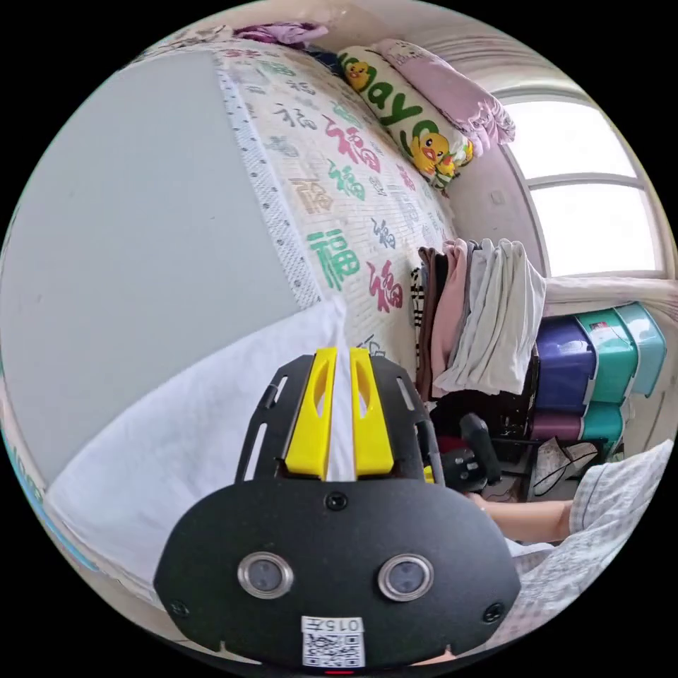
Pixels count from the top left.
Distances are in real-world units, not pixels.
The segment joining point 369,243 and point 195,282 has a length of 13.0 inches.
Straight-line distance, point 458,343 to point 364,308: 9.9 inches.
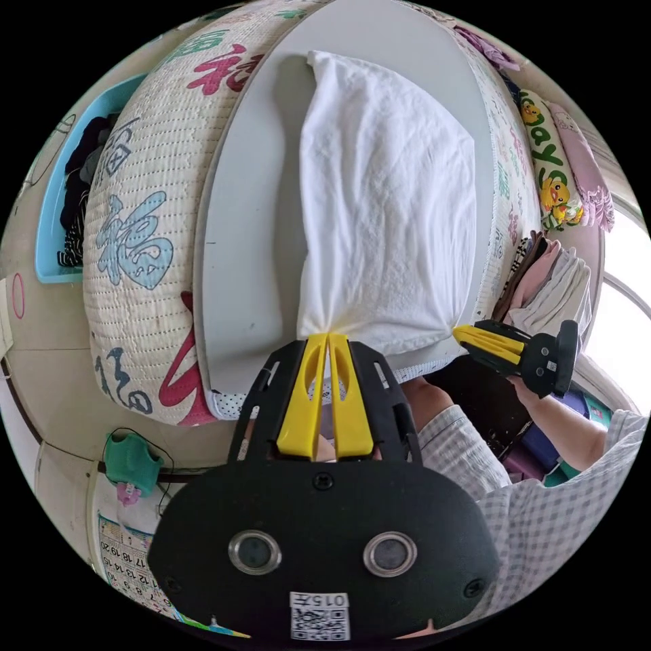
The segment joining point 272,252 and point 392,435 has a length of 5.7 inches.
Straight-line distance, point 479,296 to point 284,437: 18.6 inches.
